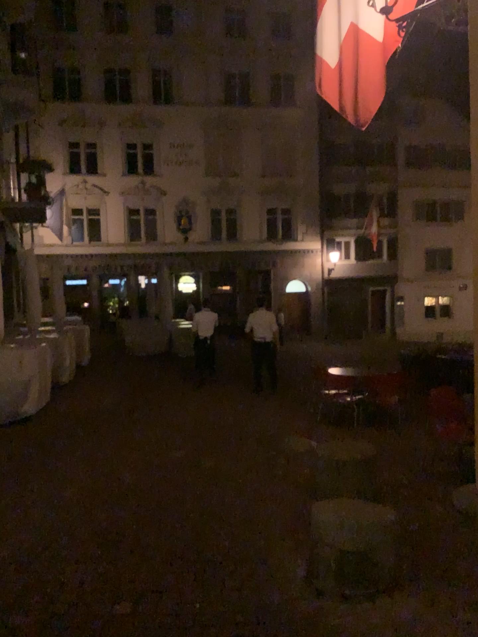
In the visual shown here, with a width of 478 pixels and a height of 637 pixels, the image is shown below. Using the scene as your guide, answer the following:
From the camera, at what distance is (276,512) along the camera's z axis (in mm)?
4012

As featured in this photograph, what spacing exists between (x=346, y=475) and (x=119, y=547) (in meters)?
1.81

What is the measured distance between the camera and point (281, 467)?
484 centimetres

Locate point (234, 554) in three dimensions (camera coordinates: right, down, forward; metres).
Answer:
(-0.03, 1.54, 3.37)

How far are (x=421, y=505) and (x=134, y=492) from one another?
7.35 ft

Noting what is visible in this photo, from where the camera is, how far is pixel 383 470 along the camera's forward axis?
4.54m

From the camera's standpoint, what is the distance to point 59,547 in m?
3.40

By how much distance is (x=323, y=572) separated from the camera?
2.90 meters

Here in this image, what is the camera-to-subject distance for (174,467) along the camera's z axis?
15.8 ft

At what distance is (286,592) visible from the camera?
116 inches

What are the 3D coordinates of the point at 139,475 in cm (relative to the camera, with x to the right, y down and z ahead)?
(-86, 143, 464)

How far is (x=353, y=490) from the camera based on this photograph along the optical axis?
13.3 ft

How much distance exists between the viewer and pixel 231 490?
173 inches

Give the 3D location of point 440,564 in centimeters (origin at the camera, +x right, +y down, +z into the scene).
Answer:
(120, 150, 315)
